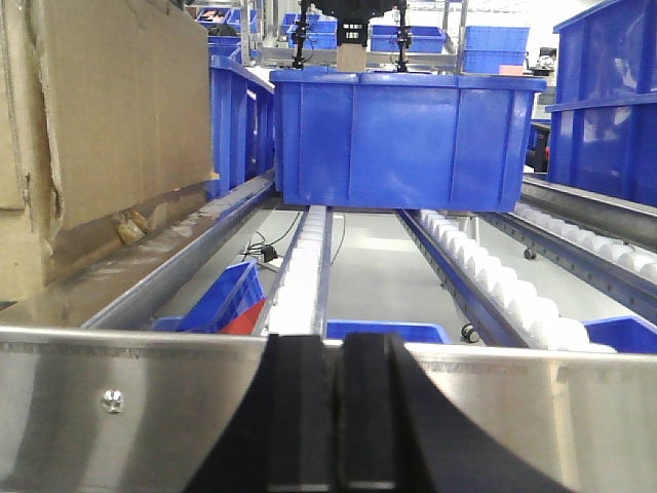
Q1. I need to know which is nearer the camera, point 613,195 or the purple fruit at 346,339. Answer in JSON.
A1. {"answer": null}

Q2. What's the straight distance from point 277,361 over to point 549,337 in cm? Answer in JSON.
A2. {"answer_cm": 23.0}

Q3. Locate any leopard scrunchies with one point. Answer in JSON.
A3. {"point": null}

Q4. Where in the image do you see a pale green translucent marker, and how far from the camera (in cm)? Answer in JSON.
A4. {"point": null, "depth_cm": null}

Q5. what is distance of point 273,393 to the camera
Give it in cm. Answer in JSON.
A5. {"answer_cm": 8.7}

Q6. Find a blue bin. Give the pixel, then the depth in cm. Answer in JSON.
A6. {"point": [406, 134], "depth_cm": 65.9}

